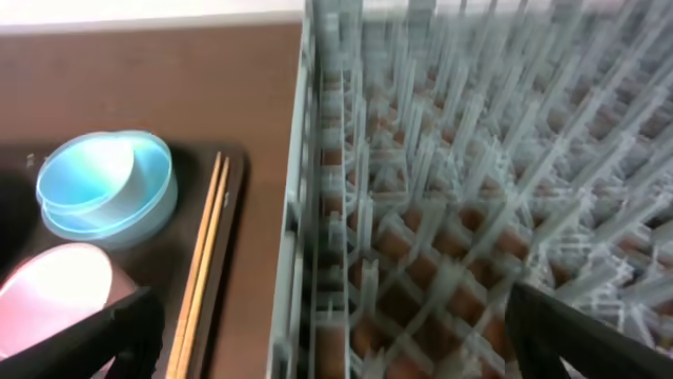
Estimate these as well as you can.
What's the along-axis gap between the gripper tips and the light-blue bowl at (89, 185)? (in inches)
8.2 inches.
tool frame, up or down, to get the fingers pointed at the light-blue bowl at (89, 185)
Down.
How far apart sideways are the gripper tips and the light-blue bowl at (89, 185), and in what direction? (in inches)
8.8 inches to the left.
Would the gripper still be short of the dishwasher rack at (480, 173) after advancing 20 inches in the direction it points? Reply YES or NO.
NO.
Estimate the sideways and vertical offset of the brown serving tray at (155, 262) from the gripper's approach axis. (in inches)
6.7 inches to the left / 5.0 inches down.
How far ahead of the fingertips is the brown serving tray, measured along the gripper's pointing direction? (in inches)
7.5 inches.
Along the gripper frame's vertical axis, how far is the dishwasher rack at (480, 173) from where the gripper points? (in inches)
1.5 inches down.
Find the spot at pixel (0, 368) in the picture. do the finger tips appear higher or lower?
Higher.
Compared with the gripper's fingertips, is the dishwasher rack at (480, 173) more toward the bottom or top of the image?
Top.
